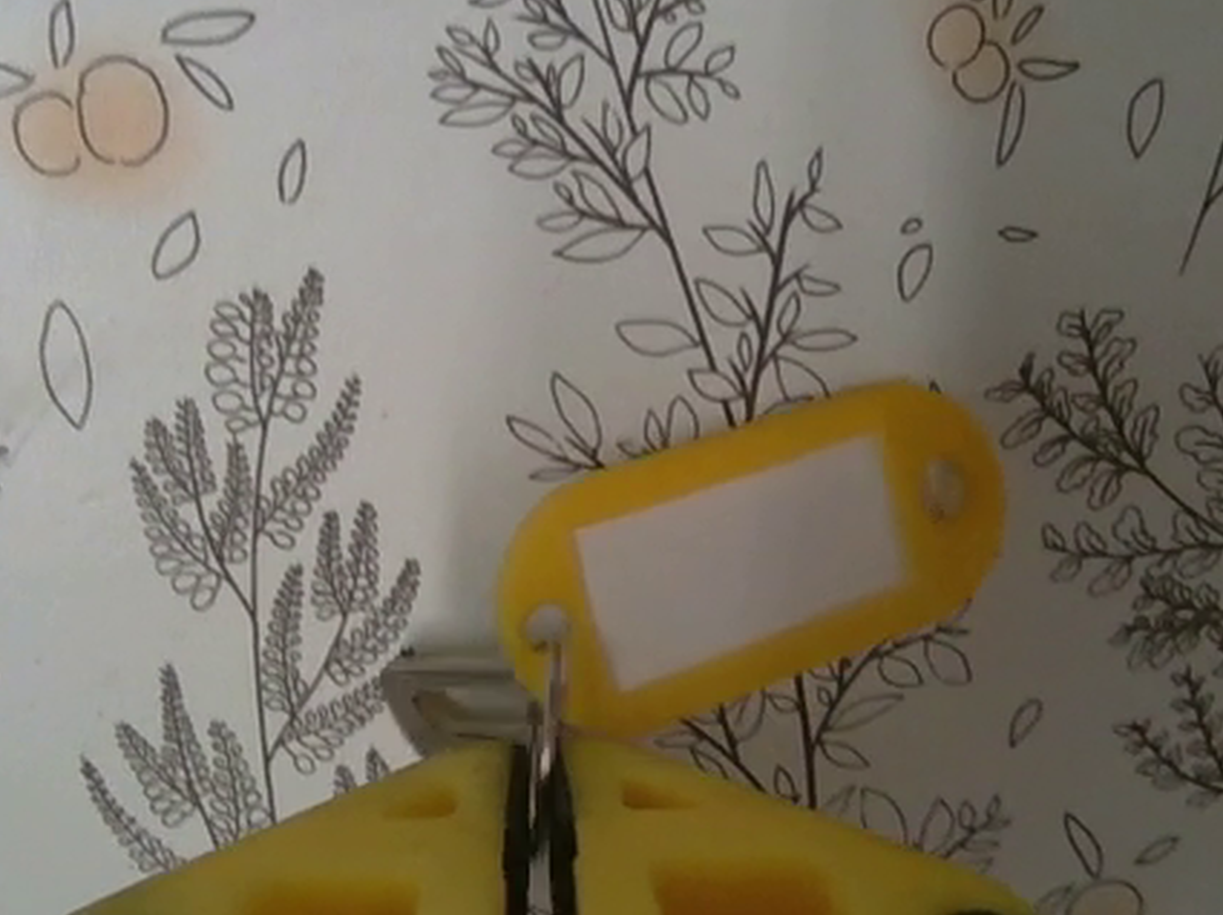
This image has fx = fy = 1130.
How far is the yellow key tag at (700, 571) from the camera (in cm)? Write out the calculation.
Real size: about 4.9 cm
Opposite edges: (503, 648), (997, 458)
Apparent size = sqrt((997 - 503)^2 + (648 - 458)^2) = 529 px
Distance = focal length * real size / apparent size = 1130 * 4.9 / 529 = 10.5 cm
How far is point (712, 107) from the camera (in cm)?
9.6
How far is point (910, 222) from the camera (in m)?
0.099
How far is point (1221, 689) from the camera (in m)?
0.115
